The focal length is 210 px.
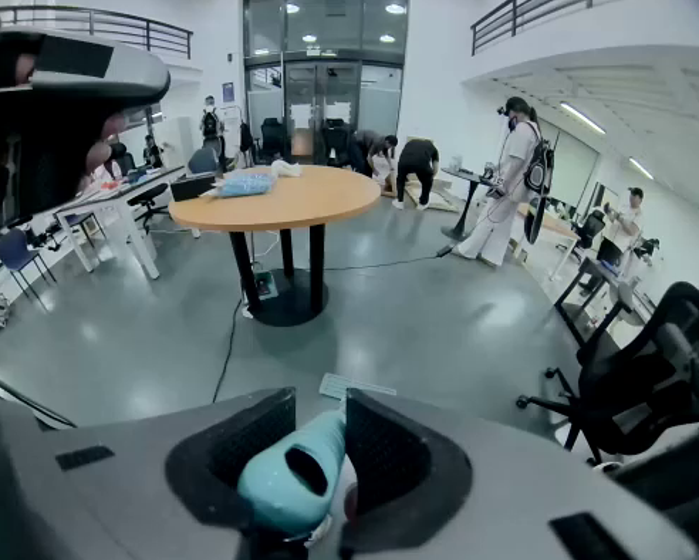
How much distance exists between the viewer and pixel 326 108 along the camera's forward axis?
147.19 inches

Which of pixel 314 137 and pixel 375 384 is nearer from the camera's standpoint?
pixel 375 384

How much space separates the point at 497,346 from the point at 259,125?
5.388m

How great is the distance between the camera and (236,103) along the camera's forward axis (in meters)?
3.355

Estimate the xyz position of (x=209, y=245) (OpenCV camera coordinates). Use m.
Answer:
(-1.341, -0.344, 1.805)

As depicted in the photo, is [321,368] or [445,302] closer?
[321,368]

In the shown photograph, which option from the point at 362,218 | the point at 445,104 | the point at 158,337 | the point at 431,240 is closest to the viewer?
the point at 158,337

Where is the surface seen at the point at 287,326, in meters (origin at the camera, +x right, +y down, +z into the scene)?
(-0.353, 0.267, 1.181)

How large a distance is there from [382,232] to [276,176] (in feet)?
4.972

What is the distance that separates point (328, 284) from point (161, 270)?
4.772ft

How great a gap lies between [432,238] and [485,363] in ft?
5.137

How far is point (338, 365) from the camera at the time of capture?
1.038 metres

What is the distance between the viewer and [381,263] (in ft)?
5.985

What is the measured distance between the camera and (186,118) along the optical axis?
11.270 ft

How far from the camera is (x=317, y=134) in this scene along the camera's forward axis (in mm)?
4053

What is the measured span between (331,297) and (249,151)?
4239 mm

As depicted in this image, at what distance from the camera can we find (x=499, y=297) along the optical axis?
166.0 cm

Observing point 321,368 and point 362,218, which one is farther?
point 362,218

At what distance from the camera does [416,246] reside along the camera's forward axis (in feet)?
7.040

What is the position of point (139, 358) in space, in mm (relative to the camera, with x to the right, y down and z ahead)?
(-1164, 445, 838)

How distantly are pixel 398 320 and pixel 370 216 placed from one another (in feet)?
5.496

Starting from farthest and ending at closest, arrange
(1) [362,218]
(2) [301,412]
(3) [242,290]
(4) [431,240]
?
(1) [362,218] → (4) [431,240] → (3) [242,290] → (2) [301,412]

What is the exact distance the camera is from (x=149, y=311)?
3.610 feet
